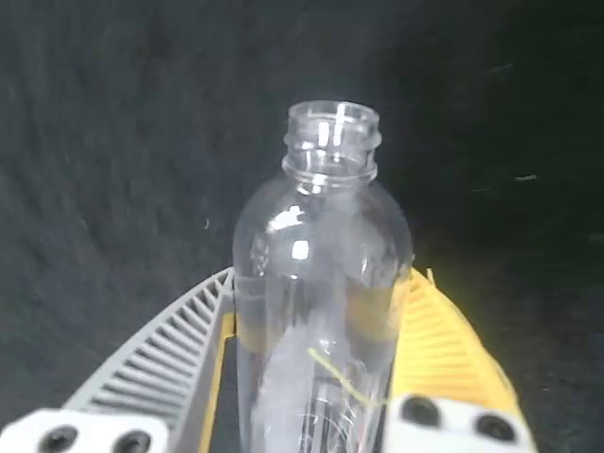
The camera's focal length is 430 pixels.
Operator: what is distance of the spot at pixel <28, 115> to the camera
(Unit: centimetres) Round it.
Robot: 15
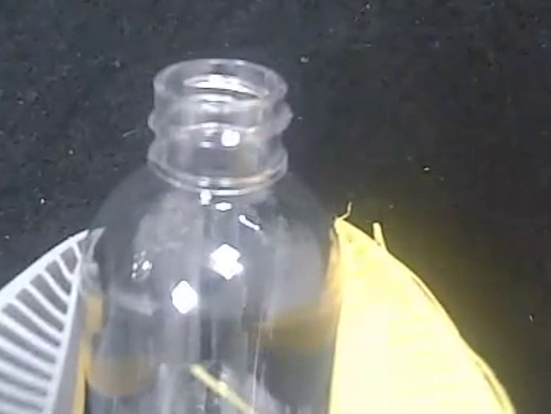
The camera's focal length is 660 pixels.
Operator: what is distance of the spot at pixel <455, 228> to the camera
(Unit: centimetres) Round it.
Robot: 18
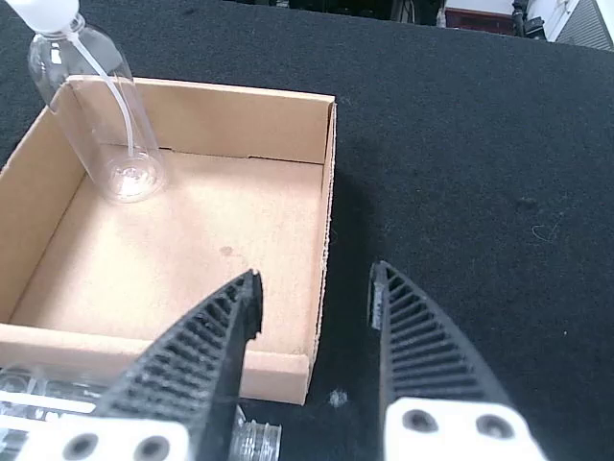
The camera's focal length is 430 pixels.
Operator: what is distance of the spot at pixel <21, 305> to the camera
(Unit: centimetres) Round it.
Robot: 21
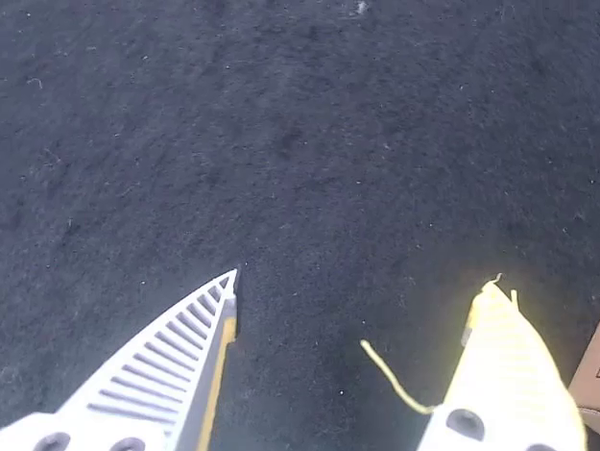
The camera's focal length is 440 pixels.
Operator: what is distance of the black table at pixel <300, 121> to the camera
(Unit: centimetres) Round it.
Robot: 23
